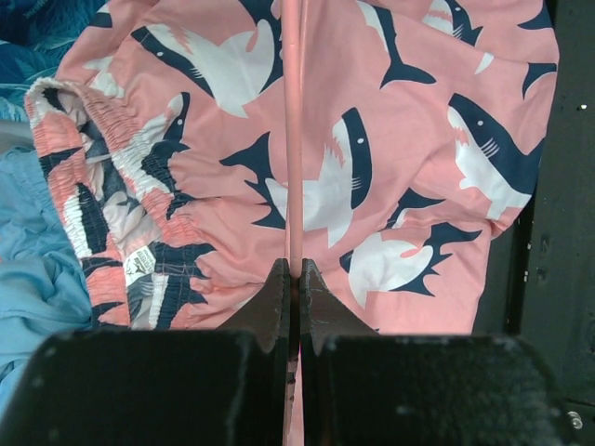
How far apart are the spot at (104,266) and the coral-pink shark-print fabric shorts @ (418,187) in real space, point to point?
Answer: ~24.8 centimeters
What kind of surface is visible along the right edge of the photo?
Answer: A dark, black-looking surface
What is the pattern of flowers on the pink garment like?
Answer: There are no flowers; the print is of sharks.
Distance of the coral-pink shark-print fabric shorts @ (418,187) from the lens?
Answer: ~28.0 centimeters
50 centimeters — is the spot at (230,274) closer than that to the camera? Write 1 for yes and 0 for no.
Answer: 1
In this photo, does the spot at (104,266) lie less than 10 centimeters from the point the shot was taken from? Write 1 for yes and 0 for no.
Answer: 0
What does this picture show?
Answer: A dark gripper is positioned over pink shorts printed with navy and white sharks, with blue fabric to the left and a dark surface on the right.
